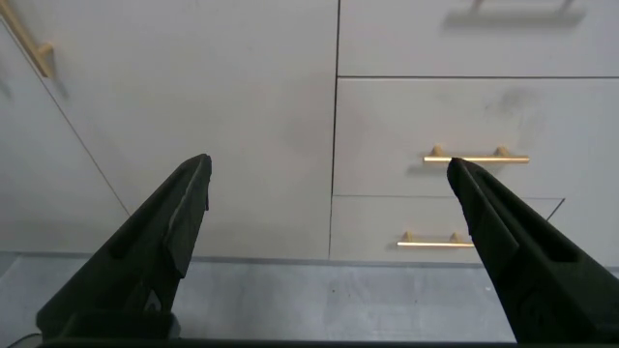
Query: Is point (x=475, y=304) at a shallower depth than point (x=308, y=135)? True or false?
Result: False.
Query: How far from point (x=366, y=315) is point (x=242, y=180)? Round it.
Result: About 40 cm.
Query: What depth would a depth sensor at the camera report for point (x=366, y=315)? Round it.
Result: About 69 cm.
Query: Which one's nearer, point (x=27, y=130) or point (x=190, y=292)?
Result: Point (x=27, y=130).
